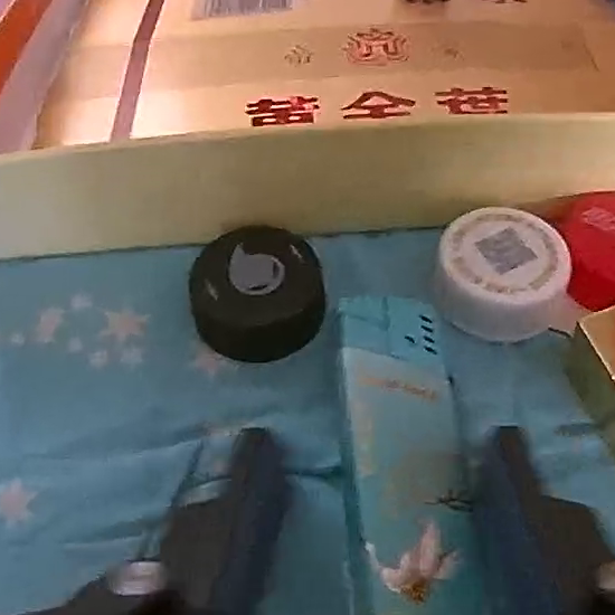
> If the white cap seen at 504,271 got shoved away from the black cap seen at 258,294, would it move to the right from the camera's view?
yes
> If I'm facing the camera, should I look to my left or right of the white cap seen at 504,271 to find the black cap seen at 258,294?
right
